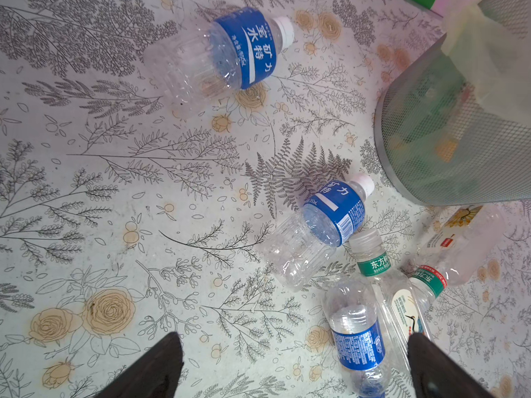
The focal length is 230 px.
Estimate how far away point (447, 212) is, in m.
0.421
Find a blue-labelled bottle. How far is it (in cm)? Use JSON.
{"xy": [208, 62], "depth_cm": 21.7}
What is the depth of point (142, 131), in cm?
24.0
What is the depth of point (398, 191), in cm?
37.3
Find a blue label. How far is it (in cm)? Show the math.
Position in the image: (360, 346)
Edge pixels: (338, 352), (383, 343)
Size in pixels = √((383 − 338)² + (352 − 343)²) = 46 px
Actual size ≈ 5.2 cm
Depth = focal length × actual size ÷ size in pixels = 230 × 5.2 ÷ 46 = 26.0 cm
